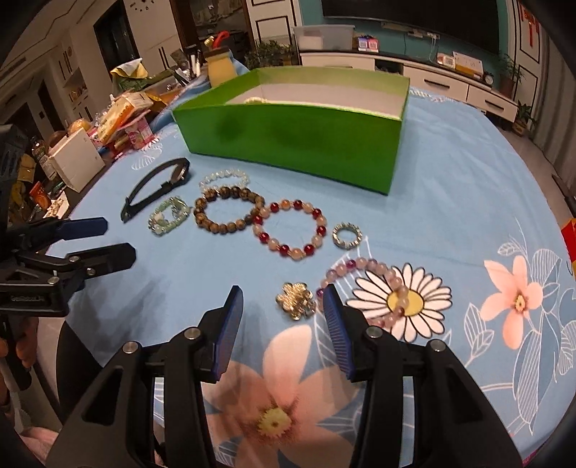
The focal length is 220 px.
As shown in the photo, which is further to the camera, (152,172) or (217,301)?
(152,172)

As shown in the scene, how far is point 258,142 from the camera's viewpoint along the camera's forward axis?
21.4 cm

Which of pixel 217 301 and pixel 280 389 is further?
pixel 217 301

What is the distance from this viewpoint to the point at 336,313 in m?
0.095

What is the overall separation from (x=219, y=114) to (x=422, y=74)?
1.863 m

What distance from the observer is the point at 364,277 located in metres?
0.143

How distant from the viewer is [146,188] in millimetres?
257

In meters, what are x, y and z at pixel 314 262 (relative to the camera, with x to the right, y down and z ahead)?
(0.021, 0.020, 0.155)

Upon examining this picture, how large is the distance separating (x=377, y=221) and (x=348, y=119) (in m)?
0.084

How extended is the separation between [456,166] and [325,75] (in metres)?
0.241

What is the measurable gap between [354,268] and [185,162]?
0.713 ft

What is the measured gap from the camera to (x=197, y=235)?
0.187 m

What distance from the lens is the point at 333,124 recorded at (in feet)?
0.518

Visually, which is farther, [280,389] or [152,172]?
[152,172]

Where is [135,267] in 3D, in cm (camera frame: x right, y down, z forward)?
(-14.2, 3.1, 17.5)

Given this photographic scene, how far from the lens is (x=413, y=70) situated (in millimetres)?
1153

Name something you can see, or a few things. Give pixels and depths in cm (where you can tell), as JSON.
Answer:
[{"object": "pink bead bracelet", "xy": [374, 284]}, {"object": "white carton", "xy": [77, 162]}, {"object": "gold brooch", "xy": [297, 301], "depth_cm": 12.7}, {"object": "silver ring", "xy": [347, 236]}, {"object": "box", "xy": [288, 144], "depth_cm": 19.8}]

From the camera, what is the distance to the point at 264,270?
0.157m
